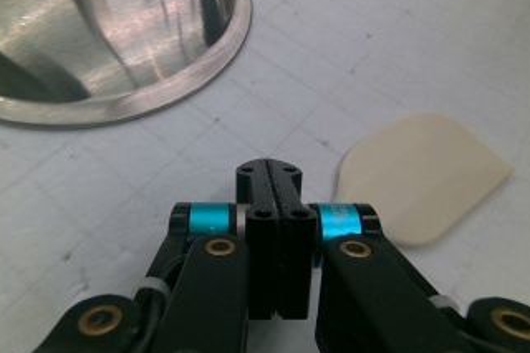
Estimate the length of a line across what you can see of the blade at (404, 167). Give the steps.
Physical size ~ 4.3 cm
Endpoints: (366, 136), (463, 216)
Size in the image = sqrt((463 - 366)**2 + (216 - 136)**2) = 126 px
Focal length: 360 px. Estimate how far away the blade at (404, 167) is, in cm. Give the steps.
Distance from the camera = focal length * physical size / size in the image = 360 * 4.3 / 126 = 12.3 cm
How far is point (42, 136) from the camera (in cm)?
12.2
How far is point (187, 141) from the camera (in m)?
0.127
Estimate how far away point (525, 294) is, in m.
0.110
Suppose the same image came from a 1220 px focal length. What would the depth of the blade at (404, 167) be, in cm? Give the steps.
Distance from the camera = focal length * physical size / size in the image = 1220 * 4.3 / 126 = 41.6 cm
